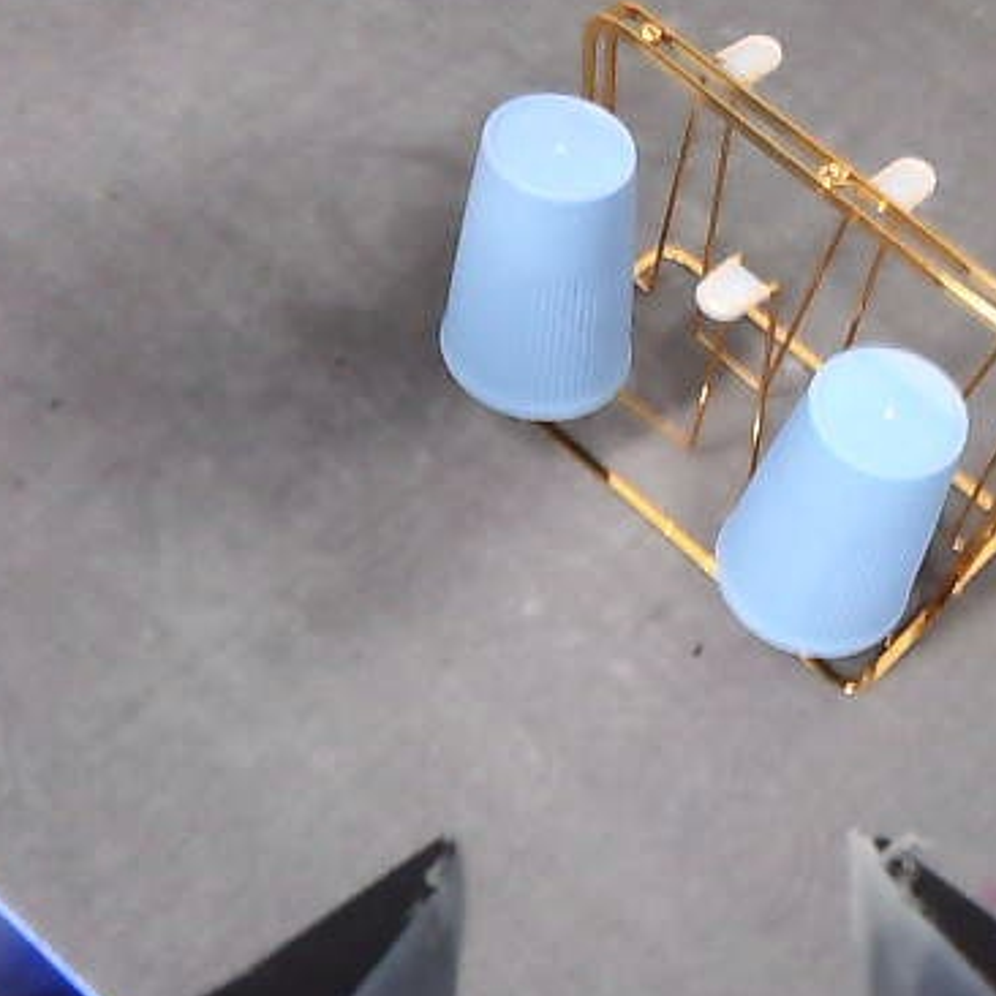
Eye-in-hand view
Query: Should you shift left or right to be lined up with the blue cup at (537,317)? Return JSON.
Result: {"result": "left"}
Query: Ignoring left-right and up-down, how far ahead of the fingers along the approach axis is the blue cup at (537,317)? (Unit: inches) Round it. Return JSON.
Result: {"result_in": 14}
